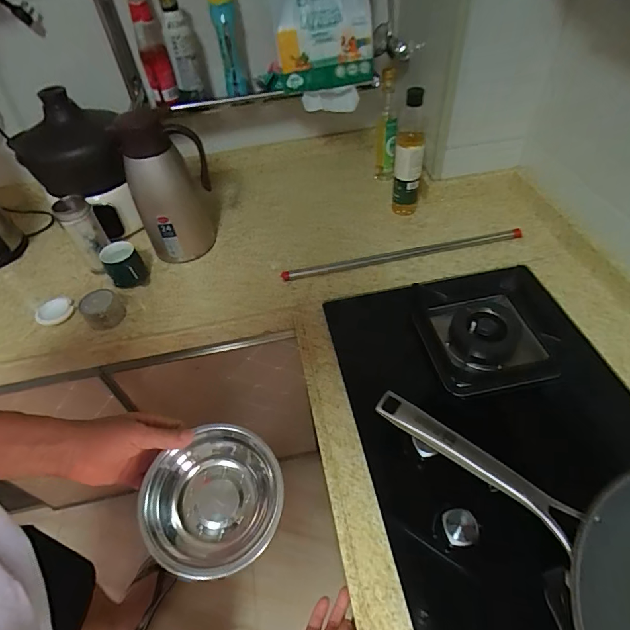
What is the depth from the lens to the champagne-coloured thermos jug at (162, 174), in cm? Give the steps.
Edges: (145, 105), (194, 260)
Actual span across the line of sight ≈ 34.5 cm
Span in pixels = √((194 - 145)² + (260 - 105)²) = 163 px
Focal length ≈ 400 px
Distance = focal length · actual span / span in pixels = 400 · 34.5 / 163 = 84.7 cm
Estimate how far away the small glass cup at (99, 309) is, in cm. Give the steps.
Edges: (77, 308), (126, 308)
Actual span across the line of sight ≈ 9.6 cm
Span in pixels = 126 - 77 = 49 px
Distance = focal length · actual span / span in pixels = 400 · 9.6 / 49 = 78.4 cm
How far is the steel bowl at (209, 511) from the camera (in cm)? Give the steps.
Edges: (209, 424), (209, 580)
Actual span across the line of sight ≈ 17.6 cm
Span in pixels = 580 - 424 = 156 px
Distance = focal length · actual span / span in pixels = 400 · 17.6 / 156 = 45.1 cm
